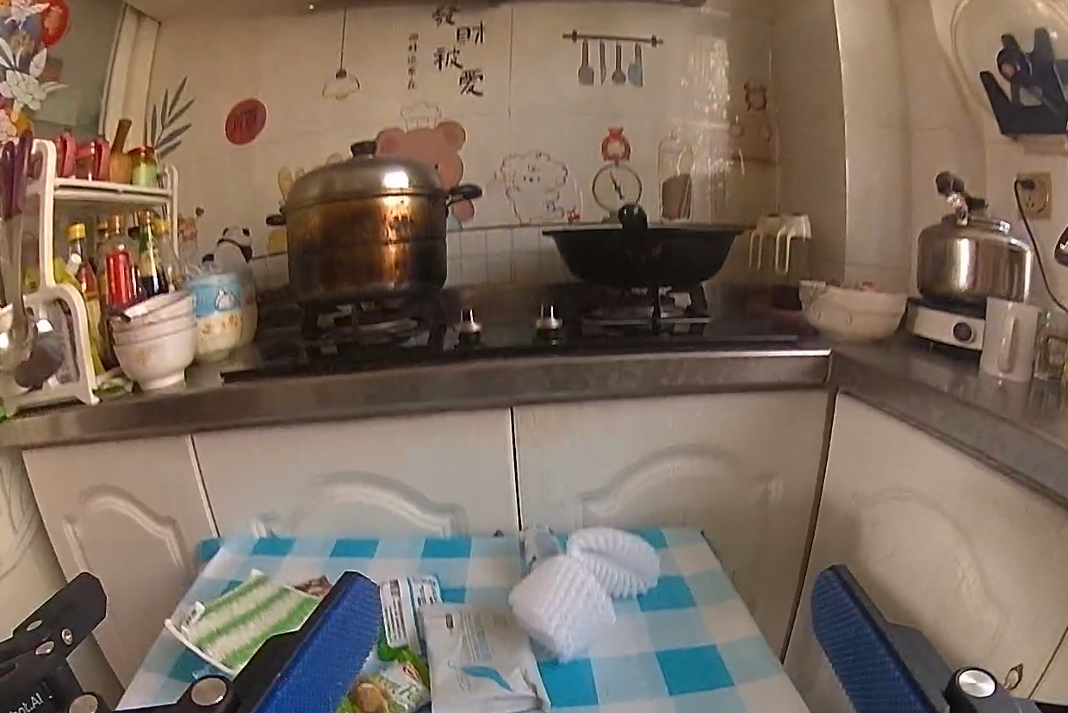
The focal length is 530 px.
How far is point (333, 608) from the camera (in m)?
0.093
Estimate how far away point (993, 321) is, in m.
0.518
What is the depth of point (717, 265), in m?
0.778
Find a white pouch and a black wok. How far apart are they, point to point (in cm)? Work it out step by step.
White pouch: at (485, 674), depth: about 36.8 cm
Black wok: at (629, 253), depth: about 70.7 cm
Difference in the image plane: about 44.6 cm
Depth difference = 70.7 - 36.8 = 33.9 cm
Total distance = sqrt(difference in the image plane^2 + depth difference^2) = sqrt(44.6^2 + 33.9^2) = 56.0 cm
